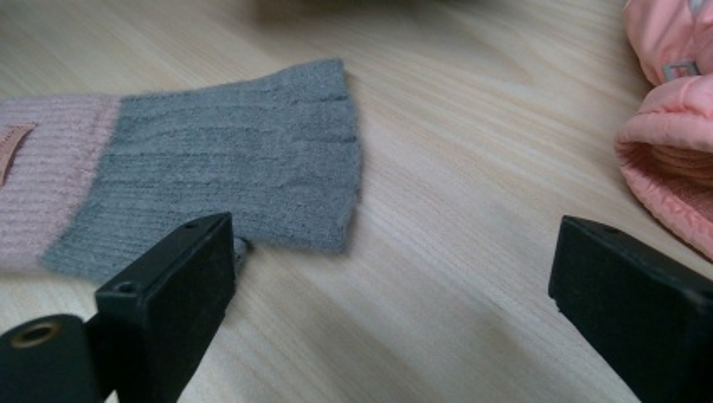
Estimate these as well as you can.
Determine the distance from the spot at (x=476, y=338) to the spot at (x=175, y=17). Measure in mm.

224 mm.

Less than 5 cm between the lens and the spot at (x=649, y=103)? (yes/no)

No.

